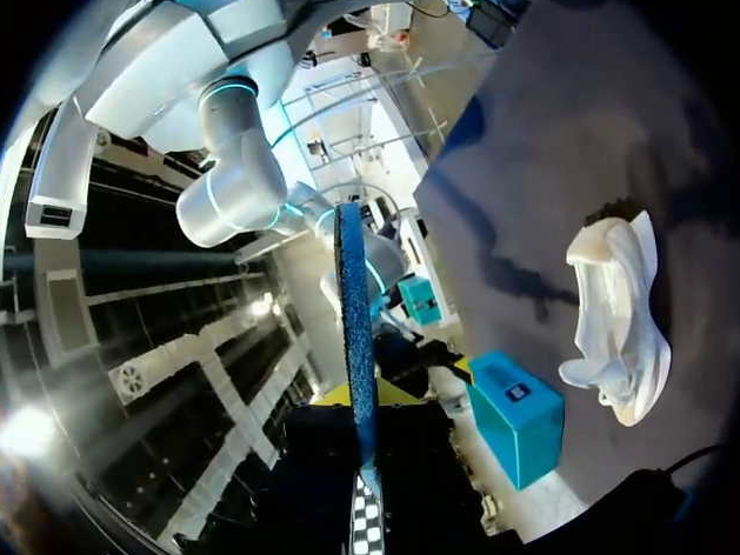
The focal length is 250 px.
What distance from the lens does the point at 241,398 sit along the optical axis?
15.067ft

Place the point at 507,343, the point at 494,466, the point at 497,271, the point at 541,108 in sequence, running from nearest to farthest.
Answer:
the point at 541,108 → the point at 497,271 → the point at 507,343 → the point at 494,466

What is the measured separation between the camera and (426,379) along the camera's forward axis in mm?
383

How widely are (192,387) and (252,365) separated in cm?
214.1

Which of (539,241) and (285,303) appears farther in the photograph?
(285,303)

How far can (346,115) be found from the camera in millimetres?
3313

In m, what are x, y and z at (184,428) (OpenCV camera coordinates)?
(-3.177, 2.551, 2.747)

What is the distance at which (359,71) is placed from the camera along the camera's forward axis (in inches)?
95.90

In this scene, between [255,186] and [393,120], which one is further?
[393,120]

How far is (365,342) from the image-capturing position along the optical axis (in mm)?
69

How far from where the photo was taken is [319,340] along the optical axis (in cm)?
799.6

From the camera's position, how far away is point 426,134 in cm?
213.6

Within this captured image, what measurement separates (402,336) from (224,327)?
5.92 meters

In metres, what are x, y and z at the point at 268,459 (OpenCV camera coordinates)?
(-2.363, 4.214, 4.299)

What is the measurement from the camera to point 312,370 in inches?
314.80

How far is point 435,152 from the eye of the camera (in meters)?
2.14

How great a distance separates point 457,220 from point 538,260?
34.5cm

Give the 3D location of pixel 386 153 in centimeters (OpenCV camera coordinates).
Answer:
(23.0, -173.9, 317.8)

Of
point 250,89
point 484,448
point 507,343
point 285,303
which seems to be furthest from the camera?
point 285,303

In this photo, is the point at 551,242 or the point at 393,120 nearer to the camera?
the point at 551,242

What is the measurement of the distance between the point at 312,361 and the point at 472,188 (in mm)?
8404

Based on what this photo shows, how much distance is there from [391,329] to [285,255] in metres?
7.62

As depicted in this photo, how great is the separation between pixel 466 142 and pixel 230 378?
5.82 m
